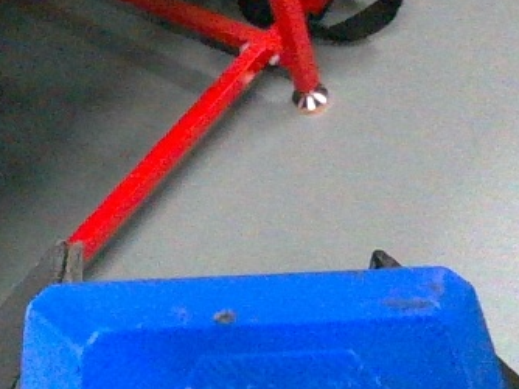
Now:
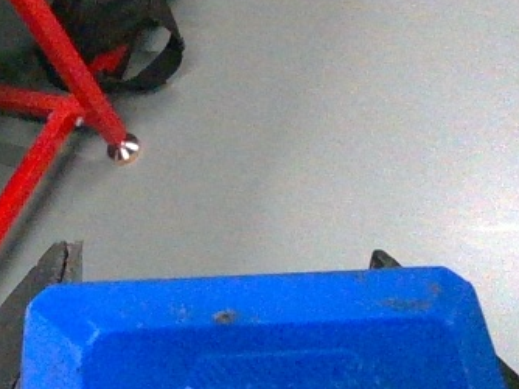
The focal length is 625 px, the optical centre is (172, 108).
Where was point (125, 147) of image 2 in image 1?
[312, 96]
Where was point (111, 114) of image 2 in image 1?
[311, 58]
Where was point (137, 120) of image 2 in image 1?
[329, 71]
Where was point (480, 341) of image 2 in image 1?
on the gripper
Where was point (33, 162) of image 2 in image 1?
[220, 91]
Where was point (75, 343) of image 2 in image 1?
on the gripper
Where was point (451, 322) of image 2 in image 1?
on the gripper
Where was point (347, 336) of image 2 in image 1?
on the gripper
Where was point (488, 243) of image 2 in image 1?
out of view
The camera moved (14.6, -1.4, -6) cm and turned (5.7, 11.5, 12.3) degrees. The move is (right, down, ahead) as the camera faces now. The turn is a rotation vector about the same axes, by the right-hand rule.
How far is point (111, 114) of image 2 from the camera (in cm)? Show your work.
In image 1: (311, 58)
Lens distortion: small
Corrected for the turn = (311, 58) rotated by (-5.7, -11.5, -12.3) degrees = (177, 106)
Parallax in x = 177 - 111 = 66 px
Pixels from centre = 177 - 172 = 5 px
Depth = (focal length · move right - pixels from centre · move ahead) / parallax = (625 · 14.6 - 5 · (-6)) / 66 = (9125 - (-30)) / 66 = 9155 / 66 = 138.7 cm
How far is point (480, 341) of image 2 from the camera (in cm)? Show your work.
In image 1: it moves with the camera, so can't triangulate
Estimated depth ≈ 6.3 cm
